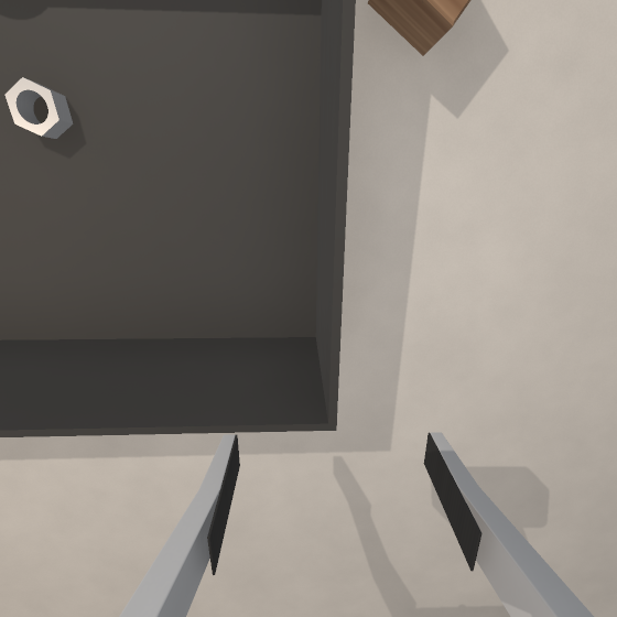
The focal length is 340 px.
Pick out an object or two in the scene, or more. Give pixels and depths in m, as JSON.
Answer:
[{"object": "nut", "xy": [25, 111], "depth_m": 0.150}]

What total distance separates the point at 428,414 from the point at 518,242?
0.119 metres

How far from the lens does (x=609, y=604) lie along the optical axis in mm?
303

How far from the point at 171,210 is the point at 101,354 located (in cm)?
8.3

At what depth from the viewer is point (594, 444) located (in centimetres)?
23.9

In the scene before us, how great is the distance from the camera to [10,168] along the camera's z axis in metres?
0.162

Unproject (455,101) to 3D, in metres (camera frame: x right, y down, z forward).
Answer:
(0.071, -0.099, 0.163)

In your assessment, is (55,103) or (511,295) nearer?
(55,103)

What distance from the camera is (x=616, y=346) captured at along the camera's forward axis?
0.213m

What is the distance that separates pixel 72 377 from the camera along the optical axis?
6.11 inches

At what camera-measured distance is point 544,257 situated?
191 millimetres

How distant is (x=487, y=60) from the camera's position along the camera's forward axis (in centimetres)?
15.7

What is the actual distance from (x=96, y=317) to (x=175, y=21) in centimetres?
14.9

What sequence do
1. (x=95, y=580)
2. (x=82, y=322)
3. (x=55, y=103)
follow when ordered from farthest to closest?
(x=95, y=580) > (x=82, y=322) > (x=55, y=103)

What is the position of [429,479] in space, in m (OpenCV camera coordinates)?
(0.087, 0.123, 0.244)

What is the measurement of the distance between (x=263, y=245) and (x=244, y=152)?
45 millimetres

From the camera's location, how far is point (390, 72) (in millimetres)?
158

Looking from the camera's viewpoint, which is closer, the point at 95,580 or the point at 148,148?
the point at 148,148
